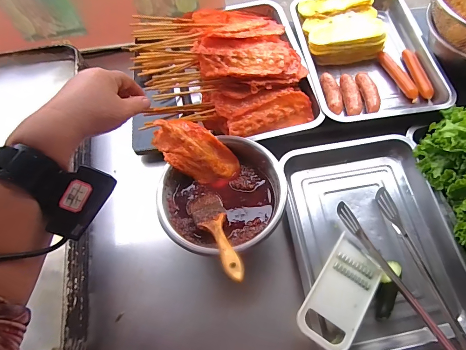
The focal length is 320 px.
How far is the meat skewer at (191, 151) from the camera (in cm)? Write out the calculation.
Edges: (155, 120), (229, 180)
Actual size across the line of sight ≈ 15.6 cm
Size in pixels = √((229 - 155)² + (180 - 120)²) = 95 px
Depth = focal length × actual size / size in pixels = 320 × 15.6 / 95 = 52.5 cm
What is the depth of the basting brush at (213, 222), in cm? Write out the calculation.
Edges: (191, 199), (242, 280)
Actual size across the line of sight ≈ 13.8 cm
Size in pixels = √((242 - 191)² + (280 - 199)²) = 96 px
Depth = focal length × actual size / size in pixels = 320 × 13.8 / 96 = 46.0 cm
